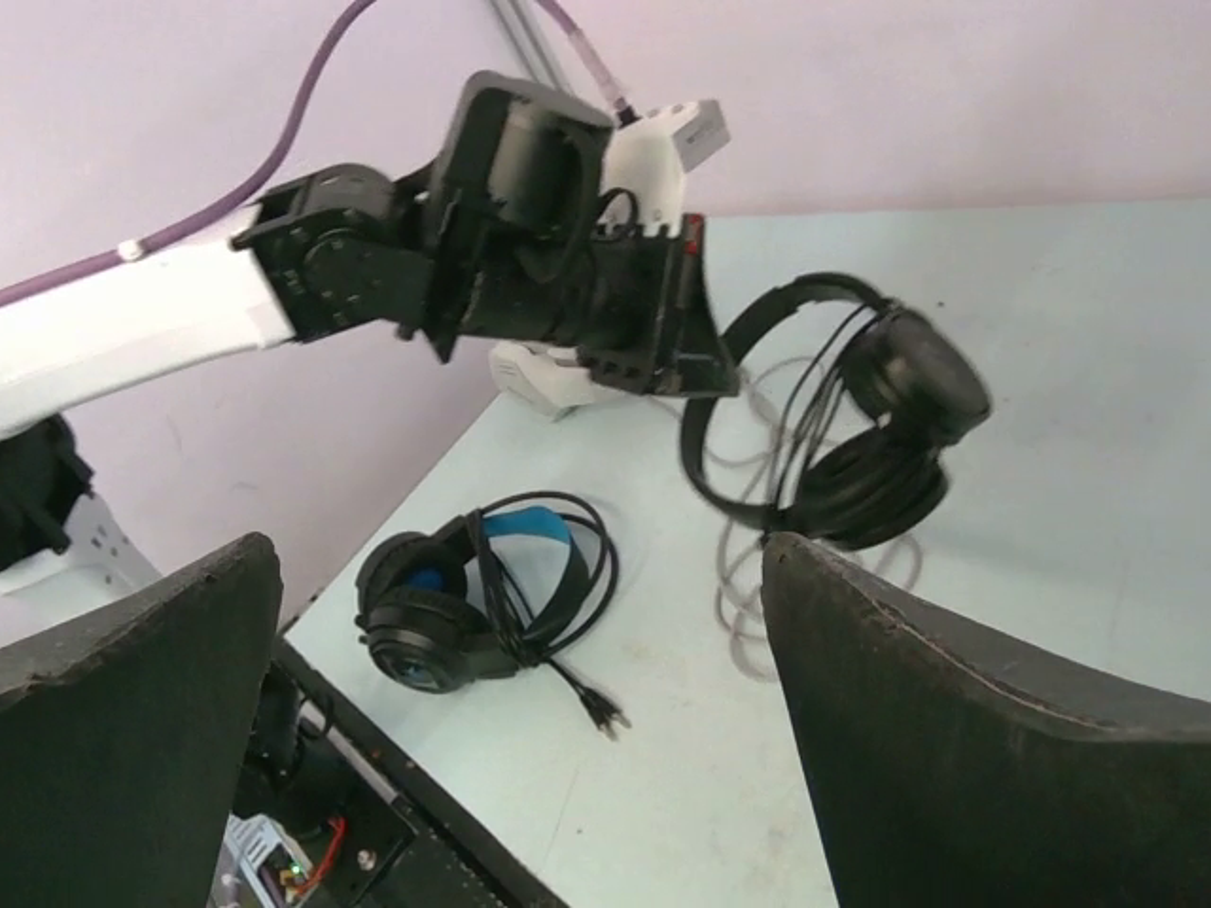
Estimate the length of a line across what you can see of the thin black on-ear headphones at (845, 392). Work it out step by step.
True span ≈ 13.3 cm
Opposite edges: (768, 534), (896, 300)
Apparent span = √((896 − 768)² + (534 − 300)²) = 267 px
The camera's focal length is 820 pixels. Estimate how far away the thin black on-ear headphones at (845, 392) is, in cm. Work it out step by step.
Depth = focal length × true span ÷ apparent span = 820 × 13.3 ÷ 267 = 40.8 cm
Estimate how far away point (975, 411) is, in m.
0.366
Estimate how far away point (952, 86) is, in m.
0.699
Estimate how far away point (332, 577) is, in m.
0.974
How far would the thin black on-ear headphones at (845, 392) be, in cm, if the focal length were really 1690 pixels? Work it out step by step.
Depth = focal length × true span ÷ apparent span = 1690 × 13.3 ÷ 267 = 84.2 cm
